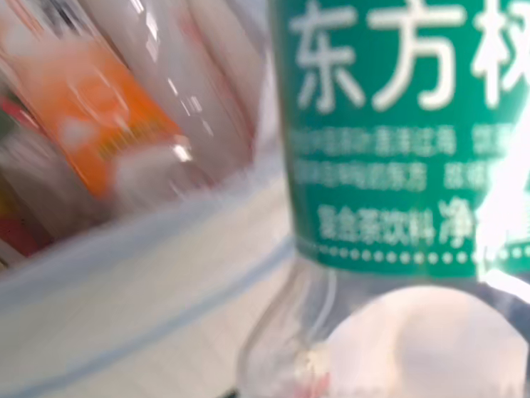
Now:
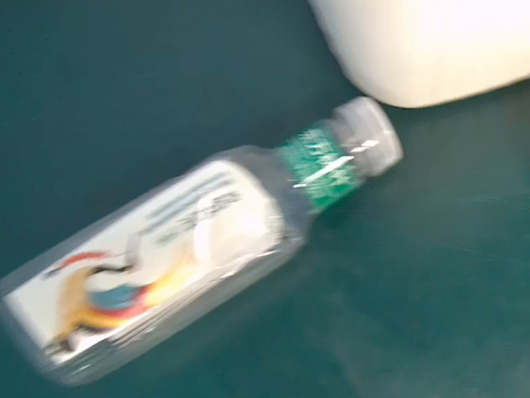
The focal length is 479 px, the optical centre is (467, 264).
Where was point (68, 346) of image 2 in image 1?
out of view
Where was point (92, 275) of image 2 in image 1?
out of view
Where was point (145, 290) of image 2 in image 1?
out of view
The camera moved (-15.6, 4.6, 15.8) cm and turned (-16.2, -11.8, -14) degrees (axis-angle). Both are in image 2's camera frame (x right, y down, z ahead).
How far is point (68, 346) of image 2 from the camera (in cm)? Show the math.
Match in image 1: out of view, so can't triangulate
Estimated depth ≈ 22.0 cm
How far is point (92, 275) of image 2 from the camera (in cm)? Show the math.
Match in image 1: out of view, so can't triangulate
Estimated depth ≈ 22.1 cm
